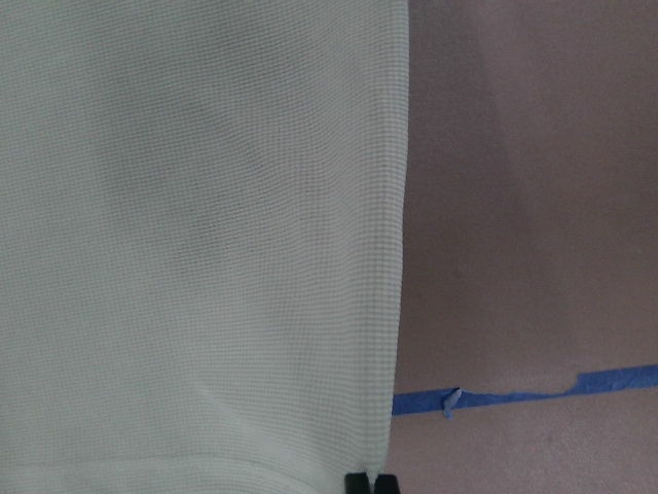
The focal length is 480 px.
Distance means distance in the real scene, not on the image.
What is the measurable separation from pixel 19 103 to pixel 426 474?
0.266 meters

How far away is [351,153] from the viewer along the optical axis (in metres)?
0.201

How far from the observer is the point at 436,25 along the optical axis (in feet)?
0.691

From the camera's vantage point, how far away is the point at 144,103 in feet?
0.733

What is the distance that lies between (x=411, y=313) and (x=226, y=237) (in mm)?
93

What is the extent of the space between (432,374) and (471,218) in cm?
7.4

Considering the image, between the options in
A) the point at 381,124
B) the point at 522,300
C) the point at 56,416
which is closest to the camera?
the point at 381,124

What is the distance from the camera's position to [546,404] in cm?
21.6

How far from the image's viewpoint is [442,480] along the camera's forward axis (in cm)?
22.4

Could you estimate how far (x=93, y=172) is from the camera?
22.8 cm

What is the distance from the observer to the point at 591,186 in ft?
0.681

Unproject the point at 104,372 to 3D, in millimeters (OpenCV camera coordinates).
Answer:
(-111, 62, 233)

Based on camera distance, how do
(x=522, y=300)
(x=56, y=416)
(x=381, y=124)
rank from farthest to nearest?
(x=56, y=416) > (x=522, y=300) > (x=381, y=124)

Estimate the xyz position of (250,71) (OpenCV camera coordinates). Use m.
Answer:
(-0.037, -0.079, 0.217)

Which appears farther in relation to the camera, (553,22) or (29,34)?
(29,34)

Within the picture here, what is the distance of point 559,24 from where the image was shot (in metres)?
0.205

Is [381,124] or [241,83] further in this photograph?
[241,83]

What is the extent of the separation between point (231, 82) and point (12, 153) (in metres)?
0.115

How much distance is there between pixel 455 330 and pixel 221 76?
159 mm

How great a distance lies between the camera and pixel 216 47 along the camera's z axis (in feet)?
0.713

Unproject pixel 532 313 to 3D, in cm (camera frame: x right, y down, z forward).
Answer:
(9.1, 3.1, 21.4)

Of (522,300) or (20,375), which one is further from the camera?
(20,375)

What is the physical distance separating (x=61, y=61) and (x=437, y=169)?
0.186 metres
